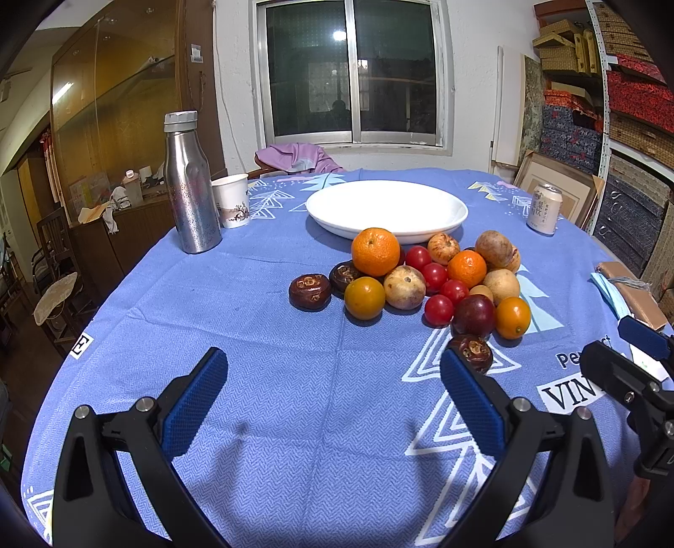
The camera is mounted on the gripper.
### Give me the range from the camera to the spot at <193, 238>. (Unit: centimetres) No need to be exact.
Looks like 35 cm.

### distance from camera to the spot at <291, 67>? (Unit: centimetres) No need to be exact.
The spot at <291, 67> sits about 118 cm away.

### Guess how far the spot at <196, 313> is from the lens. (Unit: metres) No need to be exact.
The spot at <196, 313> sits about 0.24 m away.

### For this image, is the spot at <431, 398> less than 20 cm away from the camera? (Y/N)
Y

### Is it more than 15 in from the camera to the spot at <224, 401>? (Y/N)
N

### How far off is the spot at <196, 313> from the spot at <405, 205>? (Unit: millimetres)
I get 383 mm.

